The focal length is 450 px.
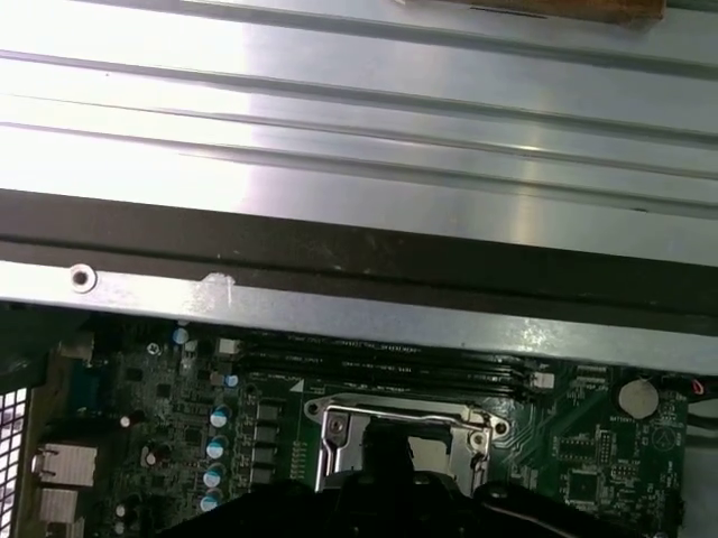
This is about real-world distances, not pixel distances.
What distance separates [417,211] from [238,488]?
17.1 centimetres

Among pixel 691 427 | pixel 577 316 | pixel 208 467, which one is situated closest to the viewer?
pixel 577 316

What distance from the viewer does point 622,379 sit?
0.22 meters

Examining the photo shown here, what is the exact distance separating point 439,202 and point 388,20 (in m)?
0.11

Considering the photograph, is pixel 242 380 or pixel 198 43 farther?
pixel 198 43

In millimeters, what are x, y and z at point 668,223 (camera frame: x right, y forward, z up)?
(177, 250, 28)

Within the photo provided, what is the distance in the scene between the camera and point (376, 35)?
24.9cm

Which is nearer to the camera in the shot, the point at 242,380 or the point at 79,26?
the point at 242,380

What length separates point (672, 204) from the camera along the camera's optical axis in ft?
0.83

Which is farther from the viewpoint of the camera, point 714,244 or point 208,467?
point 714,244

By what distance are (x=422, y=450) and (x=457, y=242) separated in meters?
0.17

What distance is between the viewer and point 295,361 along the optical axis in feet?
0.72

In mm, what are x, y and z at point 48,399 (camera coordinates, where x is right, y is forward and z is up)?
(-135, 193, -55)

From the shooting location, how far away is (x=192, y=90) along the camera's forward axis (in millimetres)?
246

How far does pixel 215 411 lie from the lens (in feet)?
0.70

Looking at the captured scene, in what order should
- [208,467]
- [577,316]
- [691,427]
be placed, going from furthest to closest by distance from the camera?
[691,427], [208,467], [577,316]

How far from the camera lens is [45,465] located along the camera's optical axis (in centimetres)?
18.9

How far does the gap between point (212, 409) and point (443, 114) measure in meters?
0.20

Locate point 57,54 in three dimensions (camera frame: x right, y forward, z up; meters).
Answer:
(-0.166, 0.245, 0.122)

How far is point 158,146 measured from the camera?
0.806 feet

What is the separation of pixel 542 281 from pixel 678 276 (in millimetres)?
23

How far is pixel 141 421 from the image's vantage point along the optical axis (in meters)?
0.22
